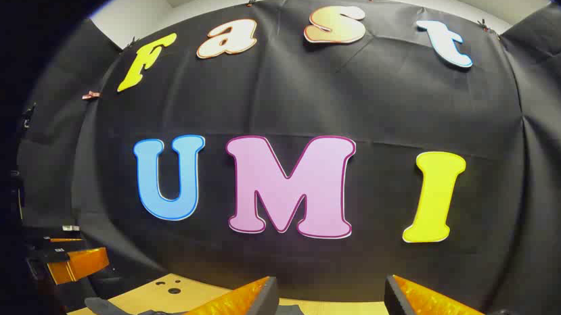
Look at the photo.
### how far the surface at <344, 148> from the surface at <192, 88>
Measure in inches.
22.0

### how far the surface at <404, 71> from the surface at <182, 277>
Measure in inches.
50.1

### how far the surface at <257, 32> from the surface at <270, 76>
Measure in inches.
9.9

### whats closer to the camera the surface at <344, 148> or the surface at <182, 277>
surface at <344, 148>

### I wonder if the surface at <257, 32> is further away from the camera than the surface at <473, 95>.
Yes

